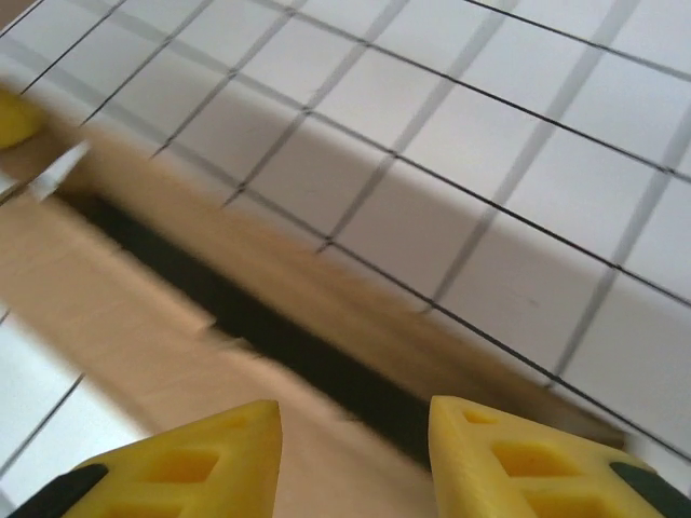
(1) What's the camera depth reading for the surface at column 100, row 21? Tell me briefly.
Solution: The surface at column 100, row 21 sits about 50.1 cm away.
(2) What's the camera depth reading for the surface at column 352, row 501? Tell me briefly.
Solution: The surface at column 352, row 501 sits about 14.7 cm away.
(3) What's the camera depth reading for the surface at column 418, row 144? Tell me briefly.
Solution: The surface at column 418, row 144 sits about 38.3 cm away.
